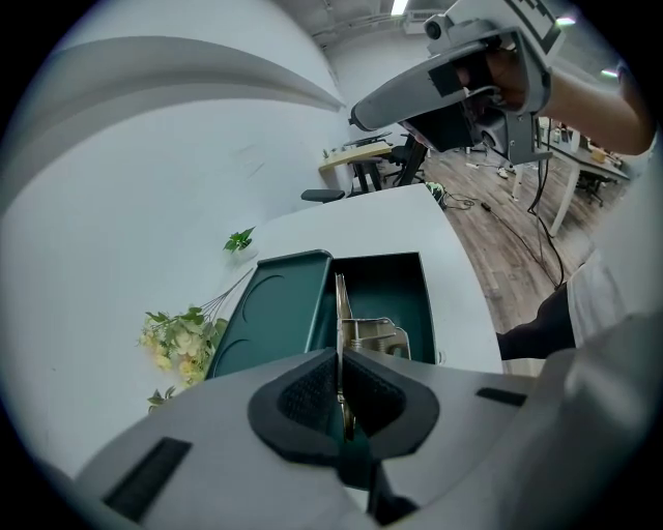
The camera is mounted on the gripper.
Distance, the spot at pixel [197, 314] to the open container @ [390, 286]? roughly 0.378 metres
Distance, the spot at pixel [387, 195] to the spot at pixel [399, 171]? roughly 2.545 metres
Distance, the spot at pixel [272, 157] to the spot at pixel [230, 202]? roughly 0.401 metres
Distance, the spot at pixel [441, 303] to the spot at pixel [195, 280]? roughly 0.542 metres
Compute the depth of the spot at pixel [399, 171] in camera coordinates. roughly 2.305 metres
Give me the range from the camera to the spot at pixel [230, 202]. roughly 0.460 metres
